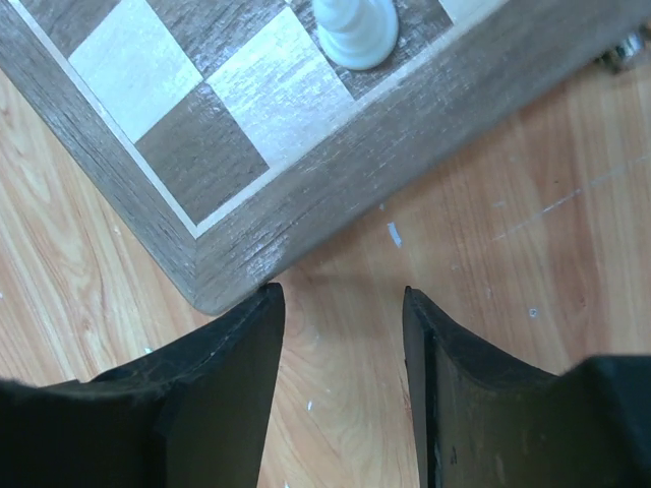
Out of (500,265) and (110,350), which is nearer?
(500,265)

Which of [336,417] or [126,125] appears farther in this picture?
[336,417]

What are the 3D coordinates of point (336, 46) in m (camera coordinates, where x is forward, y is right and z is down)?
(0.119, 0.003, -0.054)

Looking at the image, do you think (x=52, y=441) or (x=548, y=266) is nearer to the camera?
(x=52, y=441)

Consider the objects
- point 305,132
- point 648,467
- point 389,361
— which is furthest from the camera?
point 389,361

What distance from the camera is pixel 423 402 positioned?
100mm

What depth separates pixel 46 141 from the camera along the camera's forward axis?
171 millimetres

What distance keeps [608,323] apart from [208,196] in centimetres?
13.6

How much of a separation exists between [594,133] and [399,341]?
0.306 feet

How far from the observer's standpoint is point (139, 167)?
139 millimetres

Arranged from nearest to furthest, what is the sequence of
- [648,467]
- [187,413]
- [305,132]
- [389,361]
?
[648,467] → [187,413] → [305,132] → [389,361]

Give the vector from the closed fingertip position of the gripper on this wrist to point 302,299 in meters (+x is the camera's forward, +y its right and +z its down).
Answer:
(0.014, -0.014, 0.003)

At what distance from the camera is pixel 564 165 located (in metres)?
0.128

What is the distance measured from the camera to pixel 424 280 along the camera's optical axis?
14.9cm

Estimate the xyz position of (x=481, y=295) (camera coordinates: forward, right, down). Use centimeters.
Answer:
(14.6, 5.4, 1.8)

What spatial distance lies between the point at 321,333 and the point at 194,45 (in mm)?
105

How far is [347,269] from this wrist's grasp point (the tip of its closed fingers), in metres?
0.010

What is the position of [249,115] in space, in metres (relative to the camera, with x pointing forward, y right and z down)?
(0.128, -0.022, -0.037)

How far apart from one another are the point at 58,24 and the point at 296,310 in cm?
11.7

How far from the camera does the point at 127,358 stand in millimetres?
192

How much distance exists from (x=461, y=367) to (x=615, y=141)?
0.094 meters

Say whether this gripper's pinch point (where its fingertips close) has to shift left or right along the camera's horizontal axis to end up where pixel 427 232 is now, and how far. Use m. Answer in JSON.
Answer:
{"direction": "right", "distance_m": 0.029}

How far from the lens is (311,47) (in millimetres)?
121

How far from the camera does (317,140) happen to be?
0.125 metres

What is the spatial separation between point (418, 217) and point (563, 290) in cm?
5.4

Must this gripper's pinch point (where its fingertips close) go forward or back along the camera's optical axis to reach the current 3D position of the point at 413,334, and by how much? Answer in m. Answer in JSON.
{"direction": "back", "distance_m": 0.031}

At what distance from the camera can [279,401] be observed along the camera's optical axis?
0.179m
